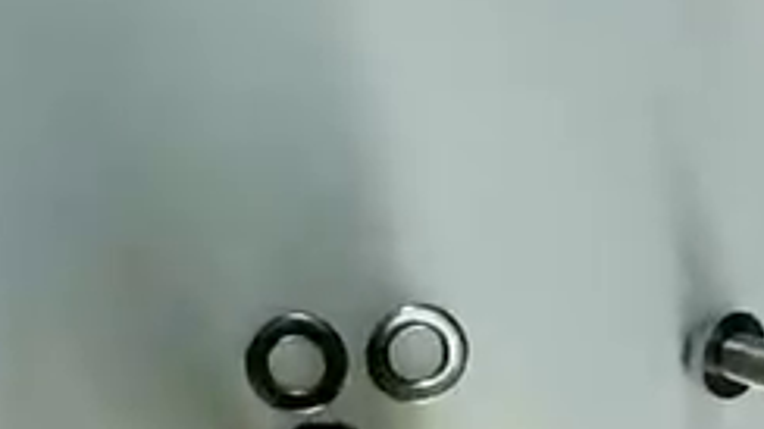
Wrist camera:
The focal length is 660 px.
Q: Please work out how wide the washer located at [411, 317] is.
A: 0.8 inches
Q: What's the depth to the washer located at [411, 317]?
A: 4.9 inches
